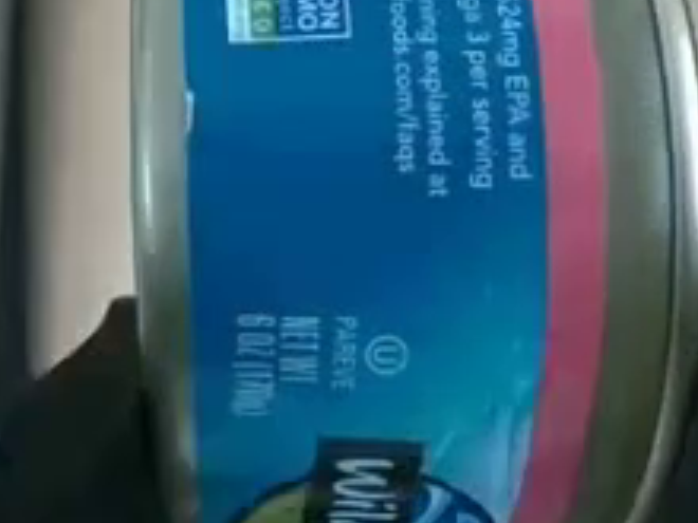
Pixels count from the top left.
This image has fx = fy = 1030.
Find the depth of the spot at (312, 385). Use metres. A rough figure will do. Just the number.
0.08

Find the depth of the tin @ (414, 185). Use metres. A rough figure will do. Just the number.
0.08

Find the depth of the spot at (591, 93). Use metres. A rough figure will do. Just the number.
0.08

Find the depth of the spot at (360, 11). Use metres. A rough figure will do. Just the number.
0.08

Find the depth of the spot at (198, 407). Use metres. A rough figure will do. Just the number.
0.08

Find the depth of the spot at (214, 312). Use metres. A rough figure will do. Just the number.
0.08

